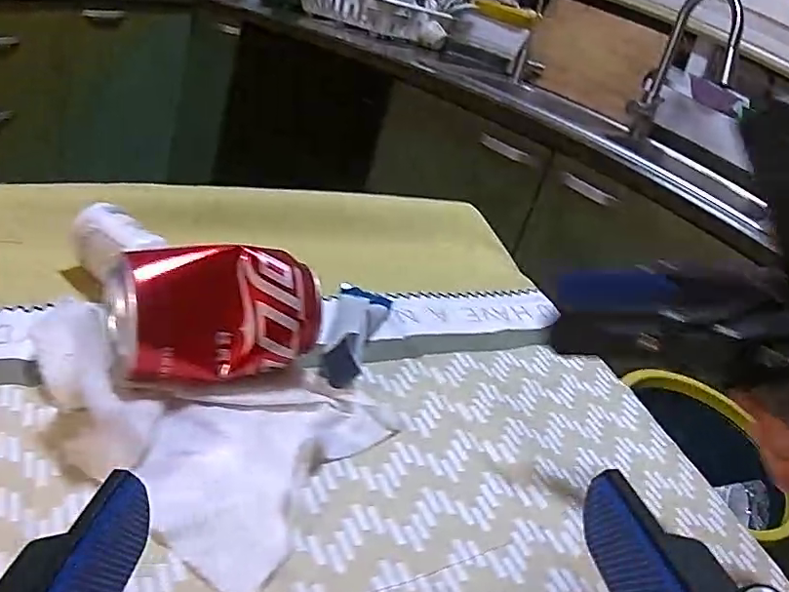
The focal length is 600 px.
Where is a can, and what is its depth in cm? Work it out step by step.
Pixel: (215, 316)
Edge pixels: (209, 244), (219, 385)
Size in pixels = √((219 - 209)² + (385 - 244)²) = 141 px
Actual size ≈ 7.4 cm
Distance = focal length × actual size / size in pixels = 600 × 7.4 / 141 = 31.5 cm
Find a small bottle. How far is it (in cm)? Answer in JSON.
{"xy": [107, 238], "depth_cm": 34.9}
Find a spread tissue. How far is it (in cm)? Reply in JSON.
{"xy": [224, 472], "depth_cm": 27.5}
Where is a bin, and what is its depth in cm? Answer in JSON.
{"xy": [708, 436], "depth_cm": 57.6}
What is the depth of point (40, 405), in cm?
27.3
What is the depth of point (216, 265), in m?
0.302
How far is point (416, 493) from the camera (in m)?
0.299
